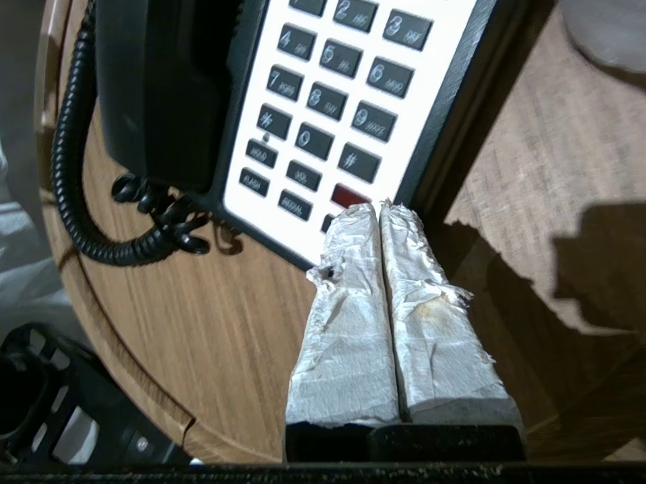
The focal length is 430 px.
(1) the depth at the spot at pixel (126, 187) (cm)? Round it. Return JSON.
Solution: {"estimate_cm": 20}
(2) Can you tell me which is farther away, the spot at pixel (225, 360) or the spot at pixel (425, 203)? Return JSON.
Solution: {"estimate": "spot at pixel (225, 360)"}
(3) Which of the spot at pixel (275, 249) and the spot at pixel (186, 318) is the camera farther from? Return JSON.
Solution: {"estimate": "spot at pixel (186, 318)"}
